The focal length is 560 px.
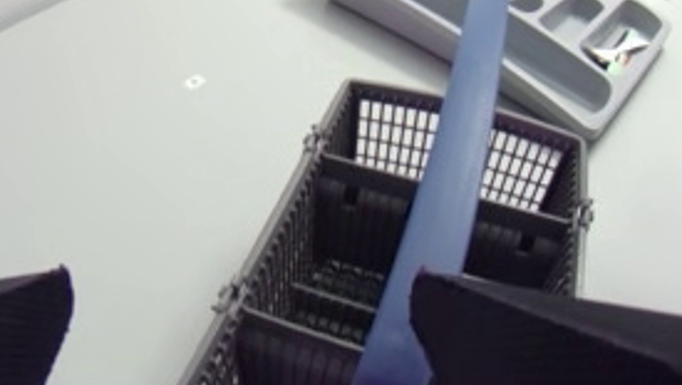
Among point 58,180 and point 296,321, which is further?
point 58,180

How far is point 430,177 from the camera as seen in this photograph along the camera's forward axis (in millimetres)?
149

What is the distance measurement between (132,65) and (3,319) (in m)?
0.500

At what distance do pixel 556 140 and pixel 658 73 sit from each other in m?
0.363

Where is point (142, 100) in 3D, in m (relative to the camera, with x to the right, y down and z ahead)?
(-0.182, -0.084, 0.490)

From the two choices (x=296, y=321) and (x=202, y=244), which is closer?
(x=296, y=321)

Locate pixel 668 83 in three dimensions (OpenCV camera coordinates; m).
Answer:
(0.376, -0.111, 0.551)

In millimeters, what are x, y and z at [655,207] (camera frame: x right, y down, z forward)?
(275, 18, 433)

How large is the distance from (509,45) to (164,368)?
1.459 feet

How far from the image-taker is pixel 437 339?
0.349 feet

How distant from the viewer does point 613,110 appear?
46.7 centimetres

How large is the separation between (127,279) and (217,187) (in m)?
0.103

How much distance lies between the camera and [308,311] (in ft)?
1.036

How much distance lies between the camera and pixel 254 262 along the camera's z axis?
9.60 inches

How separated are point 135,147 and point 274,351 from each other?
0.274 metres

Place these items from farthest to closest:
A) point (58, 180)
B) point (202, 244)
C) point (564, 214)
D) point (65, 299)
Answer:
point (58, 180) → point (202, 244) → point (564, 214) → point (65, 299)

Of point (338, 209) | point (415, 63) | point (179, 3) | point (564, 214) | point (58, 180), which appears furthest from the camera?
point (179, 3)

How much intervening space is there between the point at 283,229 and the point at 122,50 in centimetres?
38.1

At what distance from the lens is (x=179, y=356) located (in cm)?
33.3

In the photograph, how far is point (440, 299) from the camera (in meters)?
0.106

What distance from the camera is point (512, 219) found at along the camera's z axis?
288mm

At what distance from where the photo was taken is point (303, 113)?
489mm
